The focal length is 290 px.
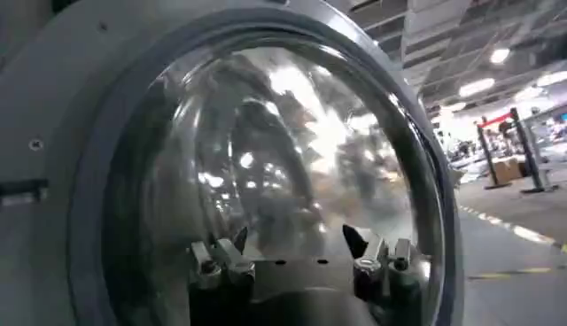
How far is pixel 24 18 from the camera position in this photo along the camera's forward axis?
10.29 inches
